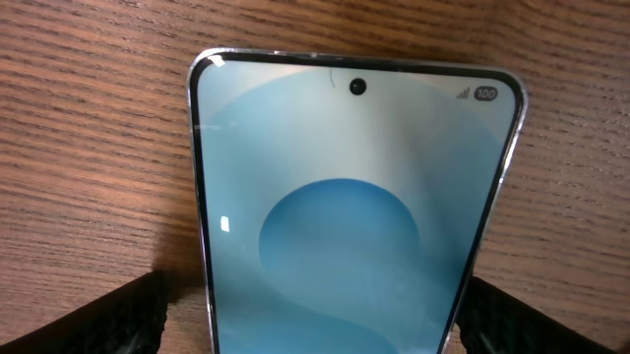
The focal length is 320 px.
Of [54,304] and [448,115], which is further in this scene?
[54,304]

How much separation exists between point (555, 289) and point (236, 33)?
0.381 feet

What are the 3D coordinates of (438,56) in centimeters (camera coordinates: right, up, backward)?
(2.7, 2.7, -7.1)

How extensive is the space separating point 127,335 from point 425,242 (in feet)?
0.258

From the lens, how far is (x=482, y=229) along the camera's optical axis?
0.081 metres

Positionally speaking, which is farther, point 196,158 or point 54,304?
point 54,304

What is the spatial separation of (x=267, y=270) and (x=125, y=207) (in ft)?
0.140

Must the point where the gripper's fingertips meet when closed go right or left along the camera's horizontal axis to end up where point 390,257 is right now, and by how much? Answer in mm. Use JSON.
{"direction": "right", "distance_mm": 20}

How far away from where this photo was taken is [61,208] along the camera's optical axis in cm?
8.7

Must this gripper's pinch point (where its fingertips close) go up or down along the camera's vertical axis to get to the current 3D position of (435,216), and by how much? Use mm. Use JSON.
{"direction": "up", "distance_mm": 24}

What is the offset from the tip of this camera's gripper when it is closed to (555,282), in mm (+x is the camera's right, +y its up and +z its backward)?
(74, 2, -1)

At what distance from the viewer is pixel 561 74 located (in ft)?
0.240

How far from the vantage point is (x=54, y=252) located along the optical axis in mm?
93

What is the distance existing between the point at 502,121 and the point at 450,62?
1.7 cm

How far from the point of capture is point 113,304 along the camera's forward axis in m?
0.072

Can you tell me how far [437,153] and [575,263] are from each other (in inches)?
2.46

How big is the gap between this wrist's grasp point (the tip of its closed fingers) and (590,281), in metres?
0.085

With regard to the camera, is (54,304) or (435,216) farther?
(54,304)

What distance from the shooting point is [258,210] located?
7.8 cm

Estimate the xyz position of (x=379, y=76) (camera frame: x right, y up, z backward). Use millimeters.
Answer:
(13, 21, -64)

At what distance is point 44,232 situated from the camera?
9.1 cm

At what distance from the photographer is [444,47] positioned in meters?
0.070

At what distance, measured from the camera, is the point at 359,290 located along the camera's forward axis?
88 millimetres

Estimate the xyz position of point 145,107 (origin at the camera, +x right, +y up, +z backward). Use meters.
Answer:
(-0.041, 0.017, -0.076)

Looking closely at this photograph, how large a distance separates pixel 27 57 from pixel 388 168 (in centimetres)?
8.6
